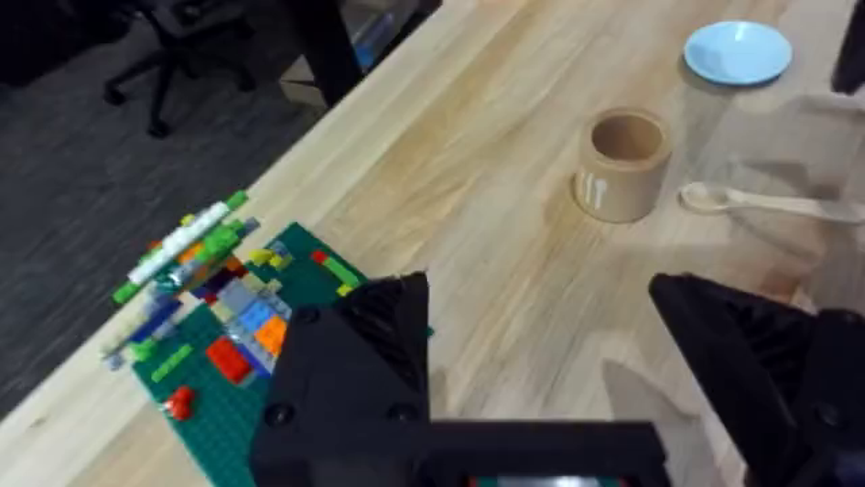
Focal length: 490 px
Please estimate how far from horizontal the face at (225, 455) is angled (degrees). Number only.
2
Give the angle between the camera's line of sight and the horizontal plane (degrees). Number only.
55
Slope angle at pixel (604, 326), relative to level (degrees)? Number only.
0
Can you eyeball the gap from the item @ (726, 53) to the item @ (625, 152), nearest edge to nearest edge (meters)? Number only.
0.12
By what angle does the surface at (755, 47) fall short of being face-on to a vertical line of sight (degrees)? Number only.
12
